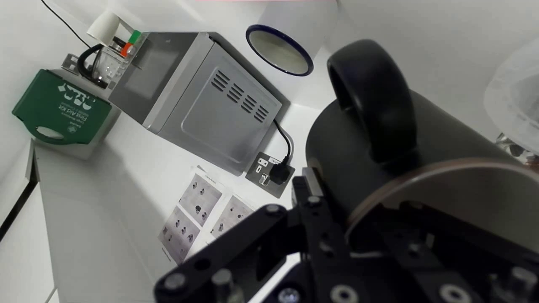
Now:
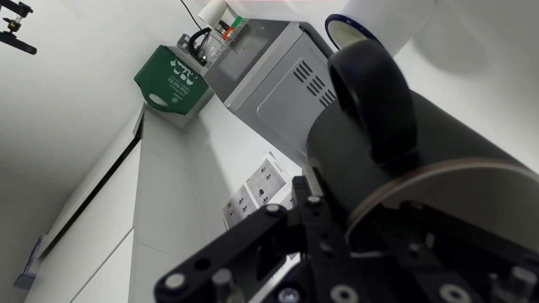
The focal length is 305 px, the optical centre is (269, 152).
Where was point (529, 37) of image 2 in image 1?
[416, 32]
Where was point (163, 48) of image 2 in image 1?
[45, 73]
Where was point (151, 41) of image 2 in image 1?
[26, 65]
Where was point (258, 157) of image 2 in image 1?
[186, 173]
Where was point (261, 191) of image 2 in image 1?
[197, 207]
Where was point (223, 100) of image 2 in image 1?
[141, 121]
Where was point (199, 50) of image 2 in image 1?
[93, 70]
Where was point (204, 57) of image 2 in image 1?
[99, 77]
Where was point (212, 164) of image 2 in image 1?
[133, 191]
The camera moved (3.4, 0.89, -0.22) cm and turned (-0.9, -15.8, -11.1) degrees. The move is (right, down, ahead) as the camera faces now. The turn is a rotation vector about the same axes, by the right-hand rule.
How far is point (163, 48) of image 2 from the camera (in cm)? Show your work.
In image 1: (45, 73)
Lens distortion: small
With the camera's turn undone = (45, 73) rotated by (0.9, 15.8, 11.1) degrees = (170, 50)
Shift in x = 170 - 163 = 7 px, too small to triangulate
Depth: about 128.7 cm
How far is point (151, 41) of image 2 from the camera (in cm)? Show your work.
In image 1: (26, 65)
Lens distortion: small
With the camera's turn undone = (26, 65) rotated by (0.9, 15.8, 11.1) degrees = (157, 41)
Shift in x = 157 - 151 = 6 px, too small to triangulate
Depth: about 130.6 cm
